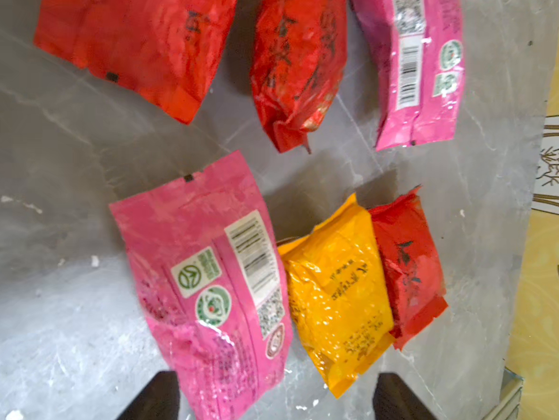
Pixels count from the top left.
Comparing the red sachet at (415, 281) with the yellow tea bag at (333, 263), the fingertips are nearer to the yellow tea bag.
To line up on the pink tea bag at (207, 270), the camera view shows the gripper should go up.
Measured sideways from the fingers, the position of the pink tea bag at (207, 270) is 2.3 centimeters left.
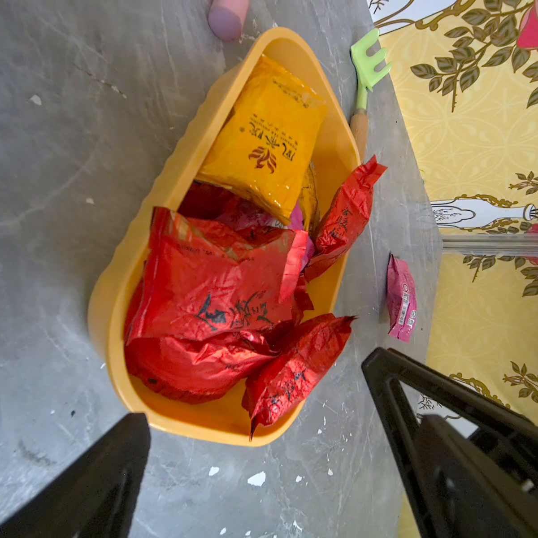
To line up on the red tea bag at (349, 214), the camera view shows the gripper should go up.
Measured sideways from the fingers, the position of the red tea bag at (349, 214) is 5.5 centimeters right.
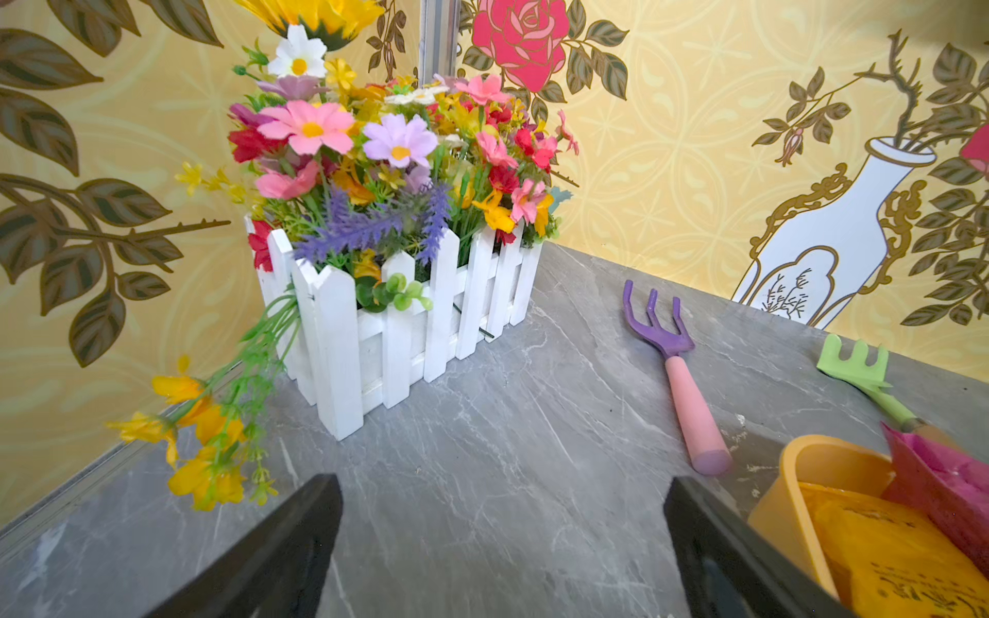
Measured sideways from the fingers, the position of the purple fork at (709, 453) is 14.9 centimeters right.
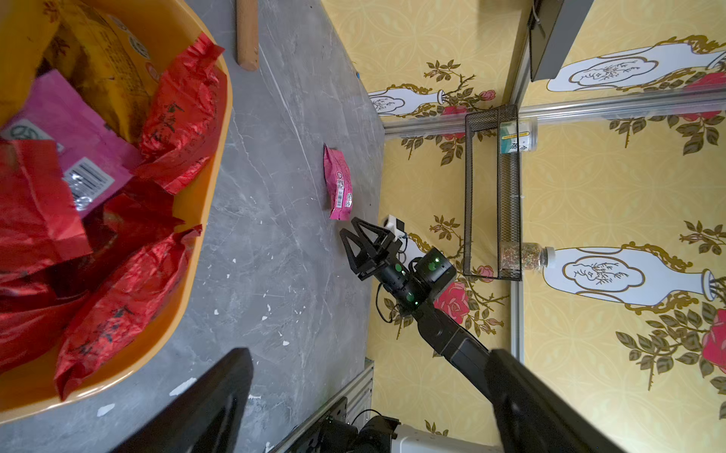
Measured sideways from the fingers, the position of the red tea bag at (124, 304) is 13.1 centimeters left.
